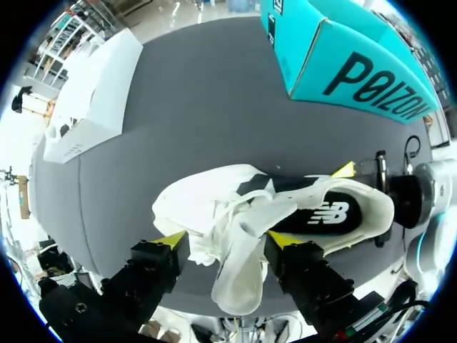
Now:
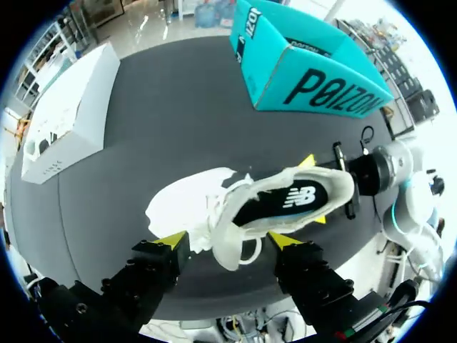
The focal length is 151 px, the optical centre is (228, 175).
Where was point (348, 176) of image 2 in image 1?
[389, 200]
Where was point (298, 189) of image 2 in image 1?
[330, 204]
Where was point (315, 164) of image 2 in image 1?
[354, 175]
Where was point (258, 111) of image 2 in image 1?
[294, 101]
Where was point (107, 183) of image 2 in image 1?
[123, 169]
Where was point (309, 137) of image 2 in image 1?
[350, 139]
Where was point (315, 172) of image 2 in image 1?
[353, 188]
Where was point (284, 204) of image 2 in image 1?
[310, 220]
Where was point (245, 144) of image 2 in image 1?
[274, 139]
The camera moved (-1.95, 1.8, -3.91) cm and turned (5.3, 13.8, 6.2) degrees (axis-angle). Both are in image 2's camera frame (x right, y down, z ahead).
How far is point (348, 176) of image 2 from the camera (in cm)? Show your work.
In image 1: (389, 200)
Lens distortion: too large to triangulate
Estimated depth ≈ 15.3 cm
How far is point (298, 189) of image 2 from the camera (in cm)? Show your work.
In image 1: (330, 204)
Lens distortion: too large to triangulate
Estimated depth ≈ 21.9 cm
